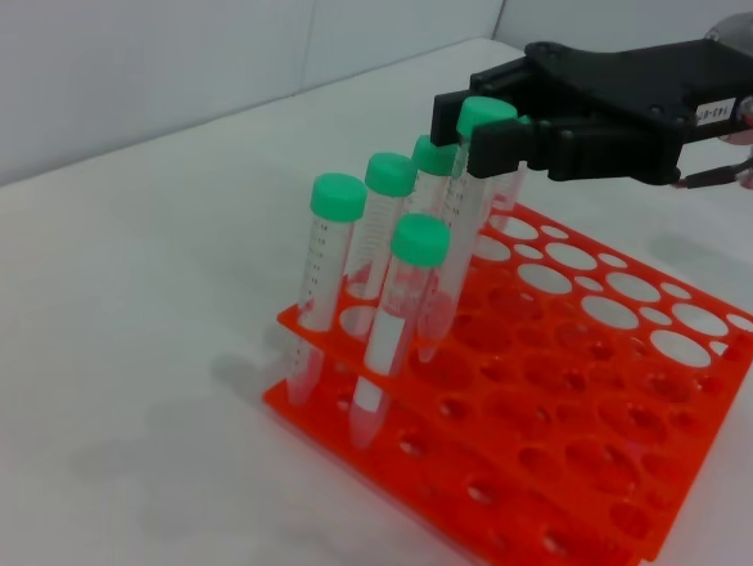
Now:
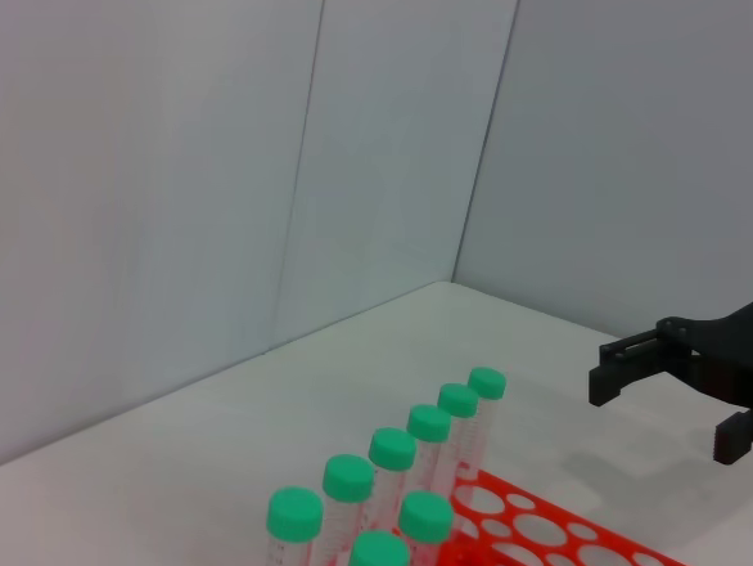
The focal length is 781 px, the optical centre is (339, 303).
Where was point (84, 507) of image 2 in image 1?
[120, 218]
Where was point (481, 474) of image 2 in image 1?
[516, 206]
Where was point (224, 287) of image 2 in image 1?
[255, 13]
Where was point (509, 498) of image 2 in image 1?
[543, 228]
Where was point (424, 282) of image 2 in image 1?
[463, 36]
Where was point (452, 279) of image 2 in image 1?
[493, 36]
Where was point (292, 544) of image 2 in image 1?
[335, 224]
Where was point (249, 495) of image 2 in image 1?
[282, 221]
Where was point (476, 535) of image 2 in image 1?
[507, 256]
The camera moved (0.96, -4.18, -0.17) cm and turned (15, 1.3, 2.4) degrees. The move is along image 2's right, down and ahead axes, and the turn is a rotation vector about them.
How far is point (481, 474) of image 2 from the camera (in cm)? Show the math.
Match in image 1: (516, 206)
Lens distortion: small
Without the rotation = (516, 206) rotated by (-15, -1.3, -2.4) degrees = (498, 405)
Shift in y = 405 - 474 = -69 px
Pixels from centre = 405 - 303 = 102 px
Depth = (focal length * move down - pixels from centre * move ahead) / shift = (781 * (-4.18) - 102 * (-0.17)) / (-69) = (-3264.58 - (-17.34)) / (-69) = -3247.24 / (-69) = 47.1 cm
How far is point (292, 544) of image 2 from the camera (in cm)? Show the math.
Match in image 1: (335, 224)
Lens distortion: small
Without the rotation = (335, 224) rotated by (-15, -1.3, -2.4) degrees = (318, 430)
Shift in y = 430 - 544 = -114 px
Pixels from centre = 430 - 303 = 127 px
Depth = (focal length * move down - pixels from centre * move ahead) / shift = (781 * (-4.18) - 127 * (-0.17)) / (-114) = (-3264.58 - (-21.59)) / (-114) = -3242.99 / (-114) = 28.4 cm
